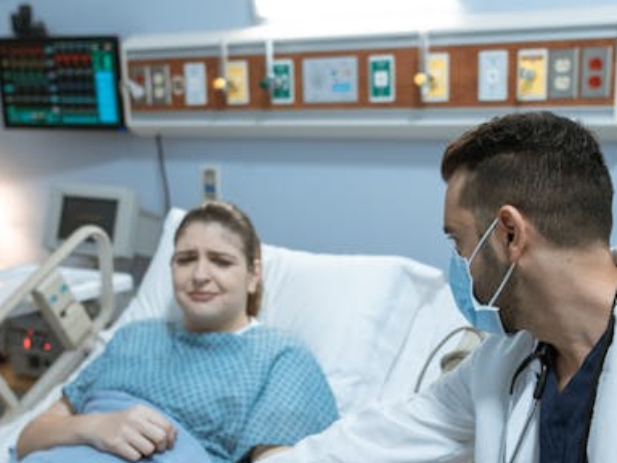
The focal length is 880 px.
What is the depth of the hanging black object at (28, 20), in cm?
292.2
